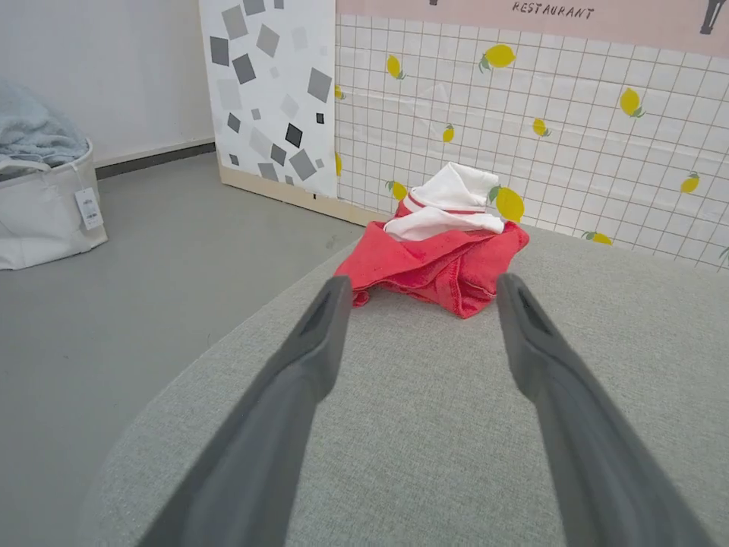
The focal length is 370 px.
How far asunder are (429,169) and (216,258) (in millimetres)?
689

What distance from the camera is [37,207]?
1.018 metres

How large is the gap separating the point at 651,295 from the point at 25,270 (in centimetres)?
144.0

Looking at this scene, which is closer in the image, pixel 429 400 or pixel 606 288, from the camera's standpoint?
pixel 429 400

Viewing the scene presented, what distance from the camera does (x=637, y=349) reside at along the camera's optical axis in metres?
0.276

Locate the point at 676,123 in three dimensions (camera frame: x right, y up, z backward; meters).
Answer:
(0.678, 0.328, -0.706)

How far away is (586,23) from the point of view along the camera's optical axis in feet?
2.338

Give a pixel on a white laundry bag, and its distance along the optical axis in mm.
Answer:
(15, 205), 985 mm

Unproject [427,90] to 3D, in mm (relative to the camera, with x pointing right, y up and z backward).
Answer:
(167, 495, -960)

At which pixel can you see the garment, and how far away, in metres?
(440, 254), 0.298 metres

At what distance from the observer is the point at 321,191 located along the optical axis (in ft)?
4.318

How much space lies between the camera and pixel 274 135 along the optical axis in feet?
4.284

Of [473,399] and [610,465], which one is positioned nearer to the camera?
[610,465]

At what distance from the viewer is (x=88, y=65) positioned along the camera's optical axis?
138.7 centimetres

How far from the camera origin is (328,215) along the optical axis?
53.66 inches

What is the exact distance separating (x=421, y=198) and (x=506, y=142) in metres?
0.689

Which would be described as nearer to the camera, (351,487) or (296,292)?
(351,487)

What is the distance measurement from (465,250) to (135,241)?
1.245 metres

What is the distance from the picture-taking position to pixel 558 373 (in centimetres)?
7.0
